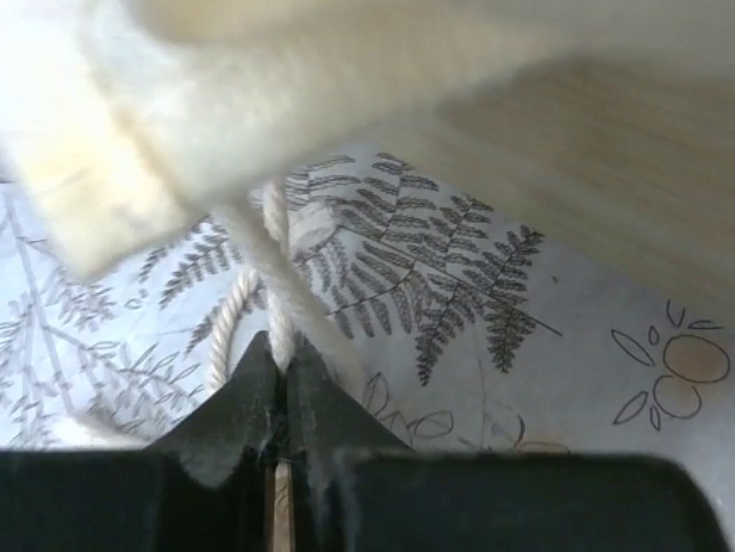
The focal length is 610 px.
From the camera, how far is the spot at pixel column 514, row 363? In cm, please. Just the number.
15.2

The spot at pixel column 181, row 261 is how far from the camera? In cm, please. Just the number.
18.3

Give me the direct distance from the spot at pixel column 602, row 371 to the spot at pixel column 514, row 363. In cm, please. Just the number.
1.9

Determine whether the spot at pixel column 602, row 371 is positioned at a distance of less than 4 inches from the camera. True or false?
False

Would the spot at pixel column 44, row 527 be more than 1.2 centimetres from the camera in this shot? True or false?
True

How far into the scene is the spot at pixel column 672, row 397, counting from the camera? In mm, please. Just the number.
144

